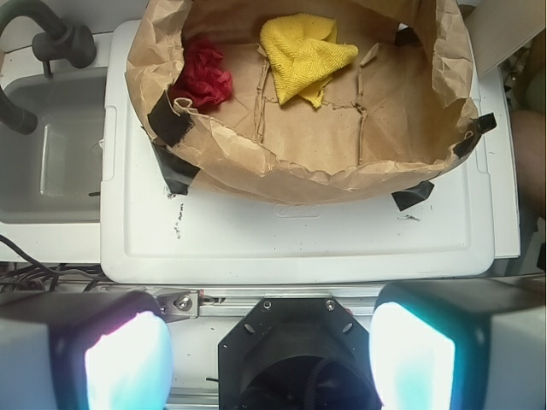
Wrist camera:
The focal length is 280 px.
How far from point (x=191, y=240) is point (x=308, y=297), in millimetres? 135 mm
Need the closer of the brown bag @ (x=282, y=166) and point (x=43, y=118) to the camera. the brown bag @ (x=282, y=166)
